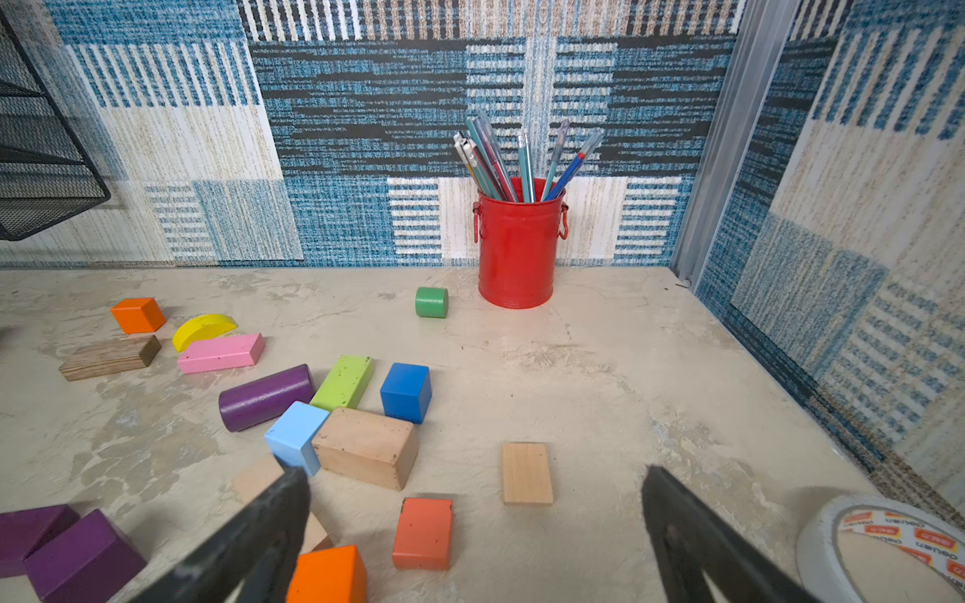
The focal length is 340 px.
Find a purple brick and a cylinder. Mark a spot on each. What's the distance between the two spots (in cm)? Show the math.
Purple brick: at (78, 570), depth ≈ 16.6 cm
Cylinder: at (517, 227), depth ≈ 34.1 cm
Difference across the image ≈ 30.5 cm
Depth difference = 34.1 − 16.6 = 17.5 cm
Total distance = √(difference across the image² + depth difference²) = √(30.5² + 17.5²) = 35.2 cm
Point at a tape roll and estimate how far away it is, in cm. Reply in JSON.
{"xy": [879, 518], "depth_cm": 19.0}
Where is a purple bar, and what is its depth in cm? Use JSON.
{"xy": [253, 403], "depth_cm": 25.0}
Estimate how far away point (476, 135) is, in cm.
36.6
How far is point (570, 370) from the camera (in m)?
0.312
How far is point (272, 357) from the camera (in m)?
0.326
